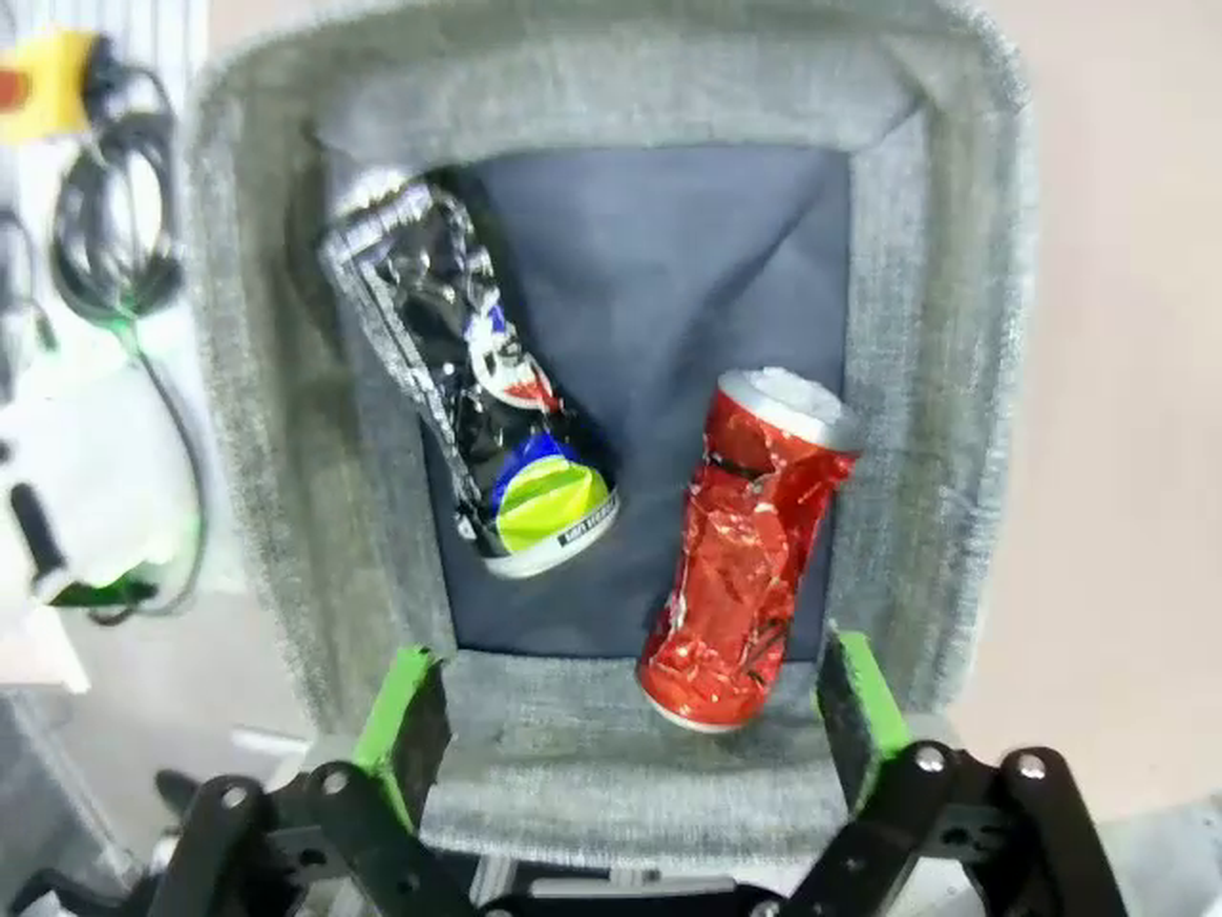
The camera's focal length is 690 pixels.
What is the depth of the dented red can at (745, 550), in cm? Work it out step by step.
Real size ≈ 4.3 cm
Opposite edges: (683, 533), (808, 568)
Size in pixels = √((808 - 683)² + (568 - 533)²) = 130 px
Depth = focal length · real size / size in pixels = 690 · 4.3 / 130 = 22.8 cm
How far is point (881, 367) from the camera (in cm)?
22.7
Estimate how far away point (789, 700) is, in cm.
27.7
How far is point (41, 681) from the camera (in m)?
0.528
